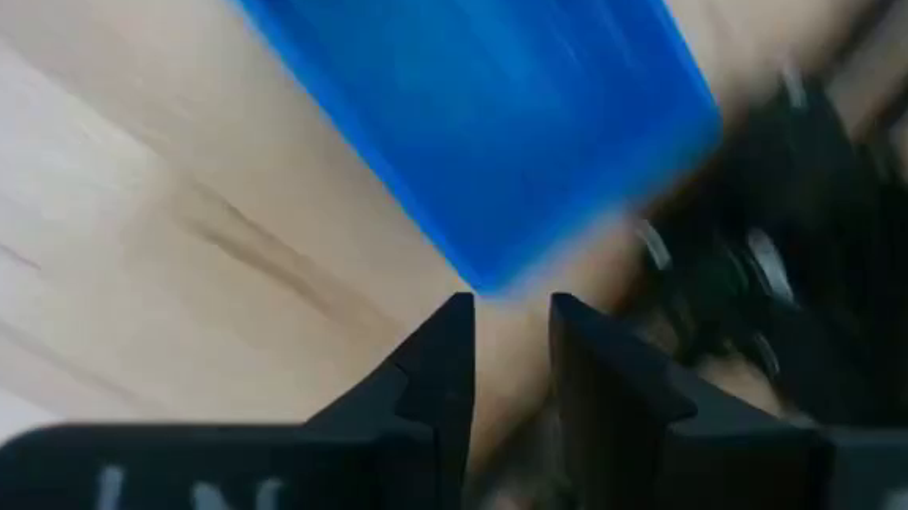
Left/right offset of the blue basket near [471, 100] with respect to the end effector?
1.1 cm left

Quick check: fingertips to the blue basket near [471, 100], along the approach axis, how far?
14.7 cm

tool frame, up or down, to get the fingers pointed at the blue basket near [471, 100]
up

